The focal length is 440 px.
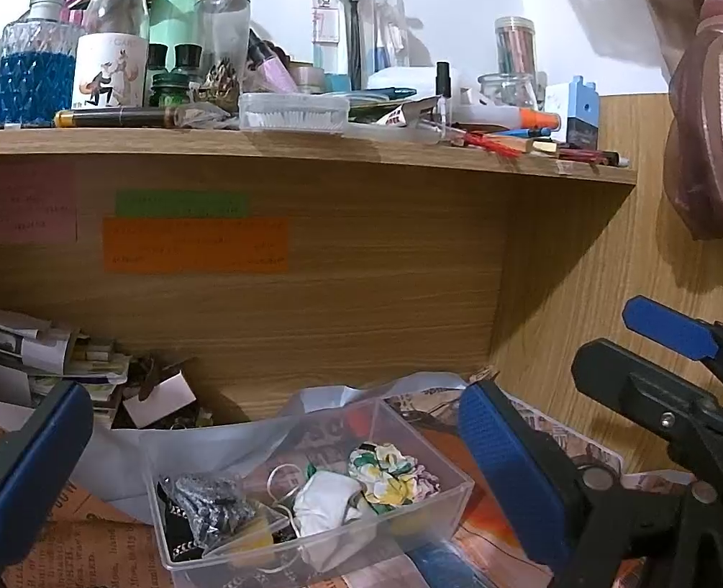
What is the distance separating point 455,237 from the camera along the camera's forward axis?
57.4cm

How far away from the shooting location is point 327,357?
550 millimetres

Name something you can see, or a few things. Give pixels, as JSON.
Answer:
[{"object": "clear box", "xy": [420, 501]}]

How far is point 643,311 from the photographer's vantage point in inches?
7.91

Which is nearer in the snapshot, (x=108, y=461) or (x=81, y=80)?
(x=81, y=80)

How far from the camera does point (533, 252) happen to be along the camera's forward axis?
556 mm

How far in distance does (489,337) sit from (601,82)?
1.291 feet

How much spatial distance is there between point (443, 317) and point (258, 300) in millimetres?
257

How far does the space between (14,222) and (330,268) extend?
14.34 inches

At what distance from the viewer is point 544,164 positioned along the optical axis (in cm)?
33.1

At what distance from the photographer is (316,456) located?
474 mm

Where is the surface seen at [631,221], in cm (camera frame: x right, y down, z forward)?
(29.5, -6.9, 40.6)

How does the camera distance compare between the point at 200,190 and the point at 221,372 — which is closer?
the point at 200,190

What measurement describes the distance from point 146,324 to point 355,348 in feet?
0.846

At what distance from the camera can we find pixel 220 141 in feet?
0.756

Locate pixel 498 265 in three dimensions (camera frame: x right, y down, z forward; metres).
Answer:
(0.200, -0.037, 0.616)

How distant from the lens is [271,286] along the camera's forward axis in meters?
0.494

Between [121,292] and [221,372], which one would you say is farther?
[221,372]
